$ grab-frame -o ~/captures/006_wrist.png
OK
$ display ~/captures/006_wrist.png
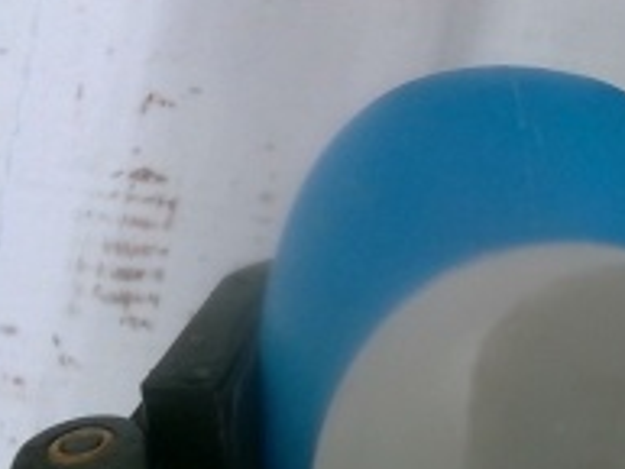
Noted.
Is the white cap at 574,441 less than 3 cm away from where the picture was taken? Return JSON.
{"value": false}
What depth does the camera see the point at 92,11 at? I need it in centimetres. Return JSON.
{"value_cm": 33.4}
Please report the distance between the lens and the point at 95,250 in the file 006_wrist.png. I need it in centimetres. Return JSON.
{"value_cm": 33.5}
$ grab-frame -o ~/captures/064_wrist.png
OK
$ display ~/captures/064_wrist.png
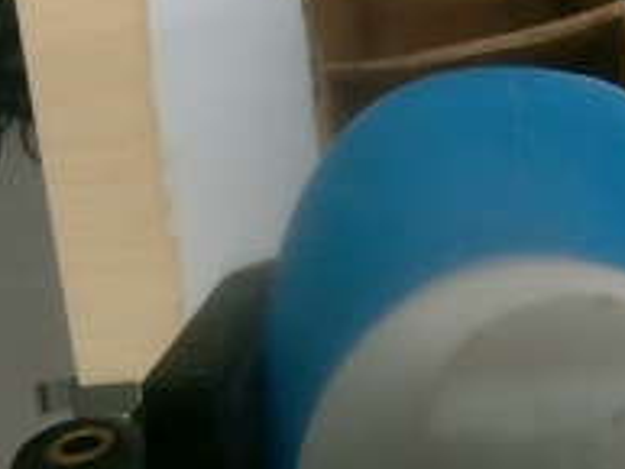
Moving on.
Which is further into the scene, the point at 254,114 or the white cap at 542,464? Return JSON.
{"value": "point at 254,114"}
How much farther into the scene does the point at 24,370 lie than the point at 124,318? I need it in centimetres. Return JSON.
{"value_cm": 83.8}
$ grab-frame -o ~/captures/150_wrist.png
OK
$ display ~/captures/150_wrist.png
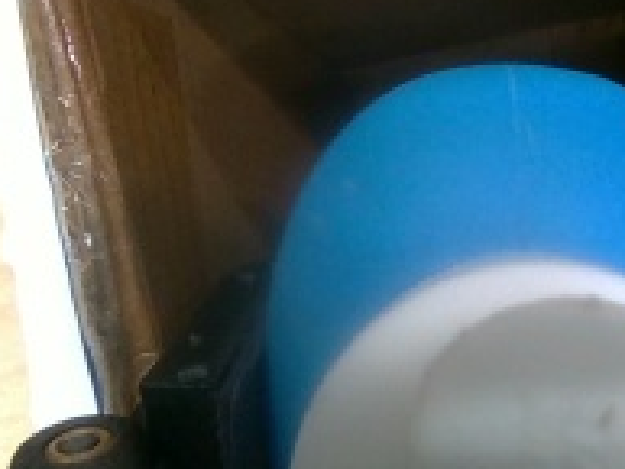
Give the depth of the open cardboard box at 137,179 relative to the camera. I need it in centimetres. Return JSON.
{"value_cm": 8.9}
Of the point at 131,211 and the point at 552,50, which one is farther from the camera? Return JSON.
{"value": "point at 552,50"}
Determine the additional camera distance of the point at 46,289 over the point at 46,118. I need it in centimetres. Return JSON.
{"value_cm": 20.0}
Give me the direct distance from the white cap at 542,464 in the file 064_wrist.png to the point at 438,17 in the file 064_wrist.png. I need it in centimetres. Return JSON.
{"value_cm": 34.3}
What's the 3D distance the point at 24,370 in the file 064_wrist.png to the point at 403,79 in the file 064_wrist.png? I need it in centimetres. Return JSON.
{"value_cm": 122.1}
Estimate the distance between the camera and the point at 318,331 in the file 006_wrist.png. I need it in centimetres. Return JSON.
{"value_cm": 7.9}
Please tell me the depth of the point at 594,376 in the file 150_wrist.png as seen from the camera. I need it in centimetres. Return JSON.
{"value_cm": 5.2}
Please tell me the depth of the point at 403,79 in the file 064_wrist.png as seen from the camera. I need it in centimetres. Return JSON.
{"value_cm": 22.3}
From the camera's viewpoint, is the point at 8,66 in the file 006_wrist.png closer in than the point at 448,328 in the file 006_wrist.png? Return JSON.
{"value": false}
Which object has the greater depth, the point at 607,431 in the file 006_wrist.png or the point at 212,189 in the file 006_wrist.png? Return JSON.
{"value": "point at 212,189 in the file 006_wrist.png"}
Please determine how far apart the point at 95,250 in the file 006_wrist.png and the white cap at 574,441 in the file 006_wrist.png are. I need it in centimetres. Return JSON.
{"value_cm": 30.3}
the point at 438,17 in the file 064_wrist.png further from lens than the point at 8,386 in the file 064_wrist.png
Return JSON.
{"value": false}
